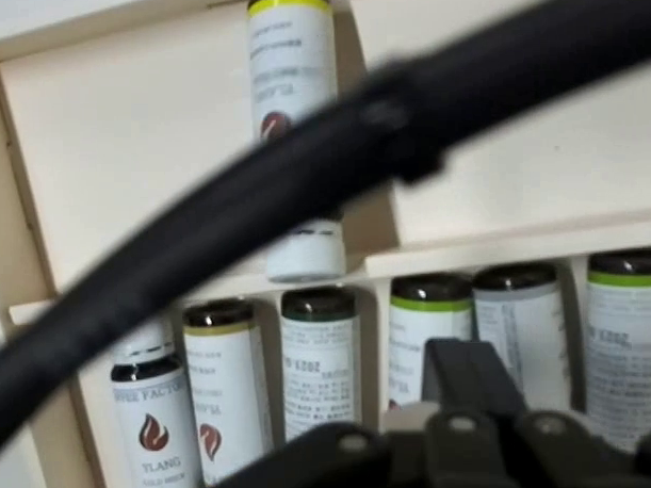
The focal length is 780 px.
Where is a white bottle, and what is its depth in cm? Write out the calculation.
Location: (150, 388)
Opposite edges: (121, 425), (192, 409)
Apparent size = √((192 - 121)² + (425 - 409)²) = 73 px
Actual size ≈ 2.3 cm
Depth = focal length × actual size / apparent size = 780 × 2.3 / 73 = 24.6 cm
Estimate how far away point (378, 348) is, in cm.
24.6
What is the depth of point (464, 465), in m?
0.114
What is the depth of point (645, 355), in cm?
20.9
